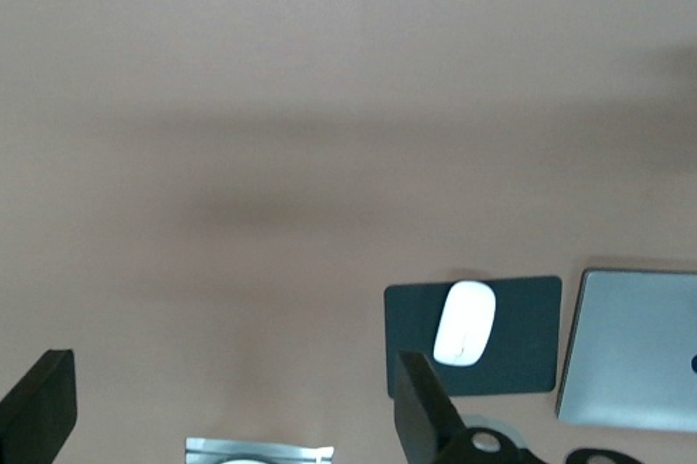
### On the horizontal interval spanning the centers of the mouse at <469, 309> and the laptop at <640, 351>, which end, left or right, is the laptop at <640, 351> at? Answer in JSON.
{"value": "right"}

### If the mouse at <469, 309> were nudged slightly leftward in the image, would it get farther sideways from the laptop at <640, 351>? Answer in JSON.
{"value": "yes"}

